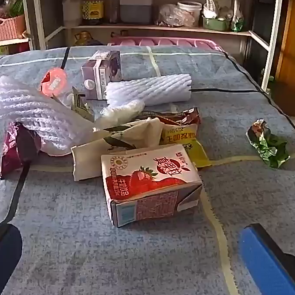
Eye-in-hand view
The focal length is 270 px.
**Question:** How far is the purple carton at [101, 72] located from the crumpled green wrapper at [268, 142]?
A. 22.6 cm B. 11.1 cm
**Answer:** A

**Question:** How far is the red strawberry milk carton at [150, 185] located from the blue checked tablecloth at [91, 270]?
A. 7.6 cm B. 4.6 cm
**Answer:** A

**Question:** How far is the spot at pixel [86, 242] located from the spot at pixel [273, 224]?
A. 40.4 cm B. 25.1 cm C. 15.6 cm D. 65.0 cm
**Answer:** C

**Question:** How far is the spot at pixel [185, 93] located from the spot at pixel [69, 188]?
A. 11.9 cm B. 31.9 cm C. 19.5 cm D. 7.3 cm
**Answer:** C

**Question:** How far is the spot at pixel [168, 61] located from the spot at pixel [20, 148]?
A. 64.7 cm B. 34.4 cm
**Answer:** B

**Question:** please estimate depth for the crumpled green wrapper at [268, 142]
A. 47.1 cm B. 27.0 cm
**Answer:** B

